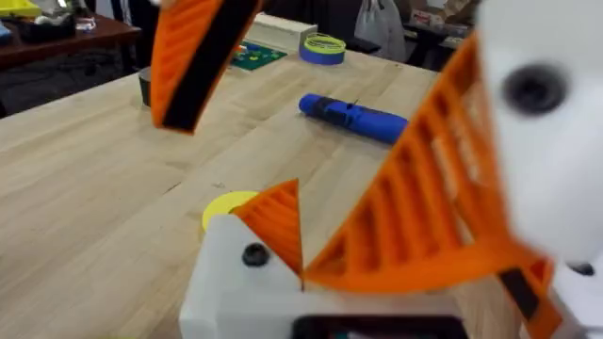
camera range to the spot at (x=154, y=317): 286 millimetres.
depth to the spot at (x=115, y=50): 2880 millimetres.
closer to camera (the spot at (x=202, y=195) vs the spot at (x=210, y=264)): The spot at (x=210, y=264).
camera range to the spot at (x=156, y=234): 360 millimetres.
